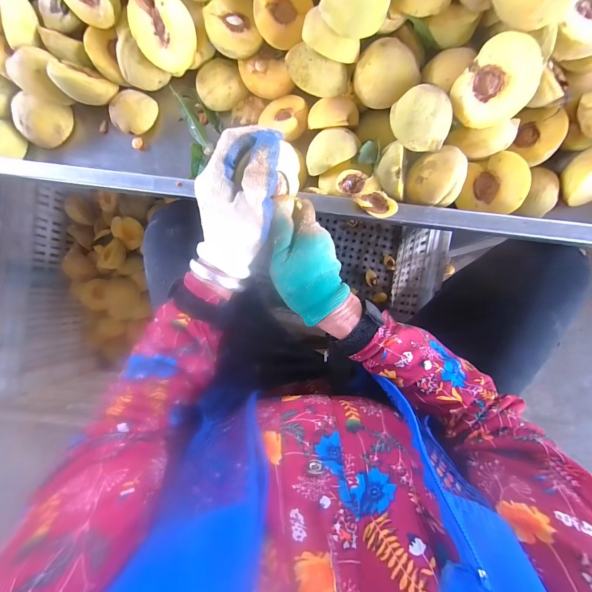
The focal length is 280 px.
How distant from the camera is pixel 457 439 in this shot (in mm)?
255

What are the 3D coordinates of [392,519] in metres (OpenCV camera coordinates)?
(0.062, 0.144, 0.181)

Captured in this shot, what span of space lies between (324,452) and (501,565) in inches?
4.59

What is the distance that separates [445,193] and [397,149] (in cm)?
7.1

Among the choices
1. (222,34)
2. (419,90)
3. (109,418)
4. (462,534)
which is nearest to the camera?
(462,534)

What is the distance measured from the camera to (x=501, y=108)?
272 millimetres

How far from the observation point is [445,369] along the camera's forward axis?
26.4cm

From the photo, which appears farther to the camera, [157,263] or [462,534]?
[157,263]

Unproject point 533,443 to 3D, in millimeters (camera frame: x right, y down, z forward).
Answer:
(193, 120, 227)

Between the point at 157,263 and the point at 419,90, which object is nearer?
the point at 419,90

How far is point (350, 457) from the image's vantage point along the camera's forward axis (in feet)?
0.73

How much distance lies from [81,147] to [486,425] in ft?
1.92

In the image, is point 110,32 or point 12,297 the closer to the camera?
point 110,32

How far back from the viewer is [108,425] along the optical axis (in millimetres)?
235

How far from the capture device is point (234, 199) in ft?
0.74

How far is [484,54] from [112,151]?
1.467 ft

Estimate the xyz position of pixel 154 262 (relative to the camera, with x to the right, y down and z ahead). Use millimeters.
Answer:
(-183, -43, 360)

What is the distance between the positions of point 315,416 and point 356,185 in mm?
251

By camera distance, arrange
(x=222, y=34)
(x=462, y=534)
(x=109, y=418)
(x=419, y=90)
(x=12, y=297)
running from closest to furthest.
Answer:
(x=462, y=534), (x=109, y=418), (x=419, y=90), (x=222, y=34), (x=12, y=297)

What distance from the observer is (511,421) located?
249 mm

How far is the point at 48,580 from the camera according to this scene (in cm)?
15.1

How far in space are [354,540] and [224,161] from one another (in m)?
0.28

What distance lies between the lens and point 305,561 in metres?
0.16
